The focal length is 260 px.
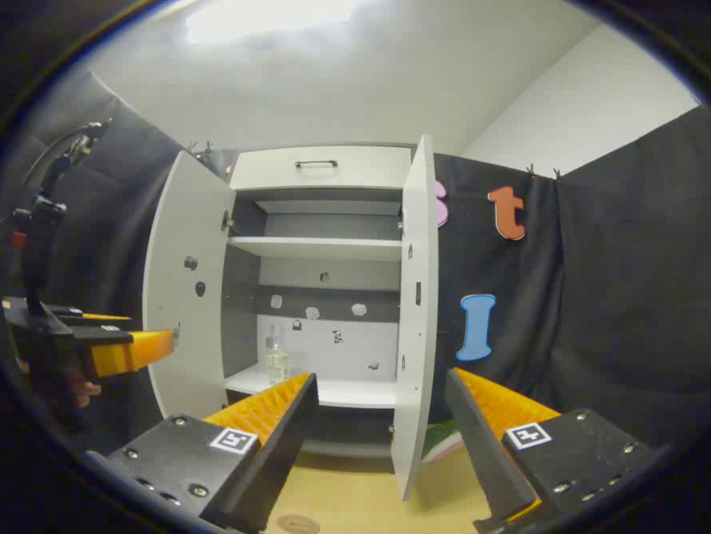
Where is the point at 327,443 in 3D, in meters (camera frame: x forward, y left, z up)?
(0.672, 0.114, -0.678)

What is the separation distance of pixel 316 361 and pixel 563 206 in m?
1.381

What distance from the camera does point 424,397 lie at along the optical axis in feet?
1.001

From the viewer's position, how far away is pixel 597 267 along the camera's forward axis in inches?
27.68

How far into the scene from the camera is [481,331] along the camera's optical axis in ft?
2.930

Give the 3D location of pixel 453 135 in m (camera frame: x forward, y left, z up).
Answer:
(2.196, -0.994, 1.572)

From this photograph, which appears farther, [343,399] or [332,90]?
[332,90]

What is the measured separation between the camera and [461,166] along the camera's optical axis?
39.82 inches

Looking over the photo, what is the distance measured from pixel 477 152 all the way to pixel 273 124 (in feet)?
6.808

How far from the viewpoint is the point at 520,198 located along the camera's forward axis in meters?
0.977

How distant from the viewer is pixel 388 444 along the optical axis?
67.5cm

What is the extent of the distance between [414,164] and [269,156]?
43.9 centimetres

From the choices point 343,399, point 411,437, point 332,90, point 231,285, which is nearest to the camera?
point 411,437

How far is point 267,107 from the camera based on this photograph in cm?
188.7

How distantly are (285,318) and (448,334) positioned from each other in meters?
0.604

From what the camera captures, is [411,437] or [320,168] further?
[320,168]

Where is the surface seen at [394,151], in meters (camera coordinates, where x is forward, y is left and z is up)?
(0.648, -0.103, 0.371)

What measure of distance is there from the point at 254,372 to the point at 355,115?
2.436 m

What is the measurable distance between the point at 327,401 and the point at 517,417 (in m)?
0.611

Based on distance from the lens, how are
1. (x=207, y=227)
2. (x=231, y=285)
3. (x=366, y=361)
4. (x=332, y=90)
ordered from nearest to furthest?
(x=207, y=227)
(x=231, y=285)
(x=366, y=361)
(x=332, y=90)

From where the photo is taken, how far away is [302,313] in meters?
0.845

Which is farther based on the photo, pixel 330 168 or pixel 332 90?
pixel 332 90

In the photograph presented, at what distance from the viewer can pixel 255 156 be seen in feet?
2.150
